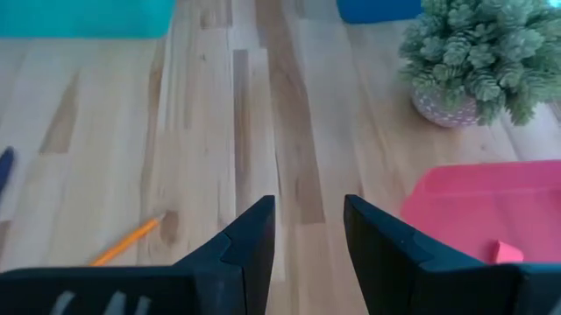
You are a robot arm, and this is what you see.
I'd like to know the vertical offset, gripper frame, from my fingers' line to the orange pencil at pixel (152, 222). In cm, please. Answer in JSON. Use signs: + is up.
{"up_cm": -10.1}
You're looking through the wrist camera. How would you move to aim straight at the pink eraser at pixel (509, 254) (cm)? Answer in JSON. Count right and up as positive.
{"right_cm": 20.3, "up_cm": -12.4}
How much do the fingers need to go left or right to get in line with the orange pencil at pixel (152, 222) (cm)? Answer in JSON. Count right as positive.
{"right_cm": -14.0}
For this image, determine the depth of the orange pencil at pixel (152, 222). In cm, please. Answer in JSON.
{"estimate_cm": 27.7}
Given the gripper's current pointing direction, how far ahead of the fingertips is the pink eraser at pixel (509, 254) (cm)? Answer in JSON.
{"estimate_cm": 12.4}
